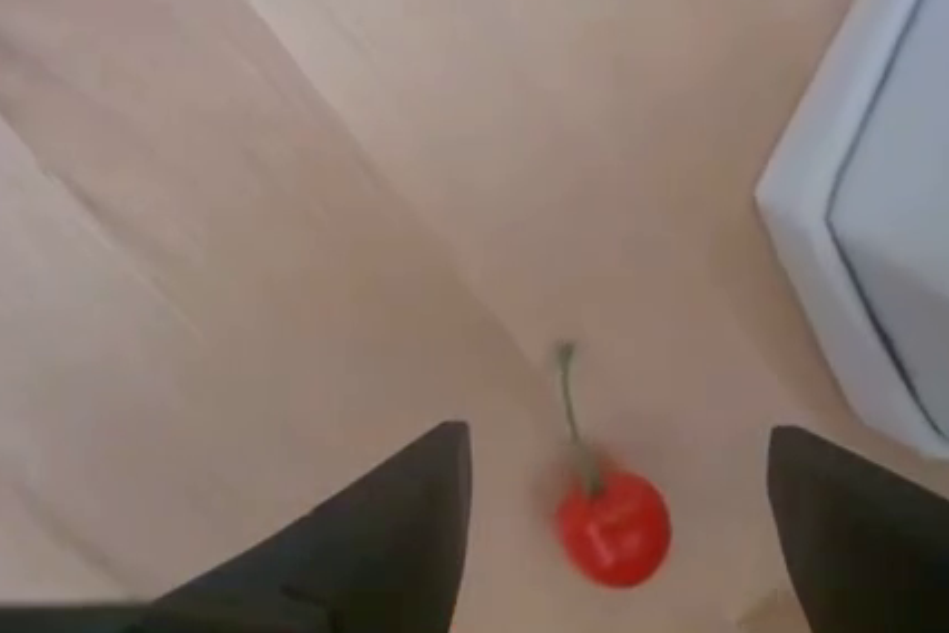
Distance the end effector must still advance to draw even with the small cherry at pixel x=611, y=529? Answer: 3.7 cm
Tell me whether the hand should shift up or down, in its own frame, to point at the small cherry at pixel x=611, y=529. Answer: Down
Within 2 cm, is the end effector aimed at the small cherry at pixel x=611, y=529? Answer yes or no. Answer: No
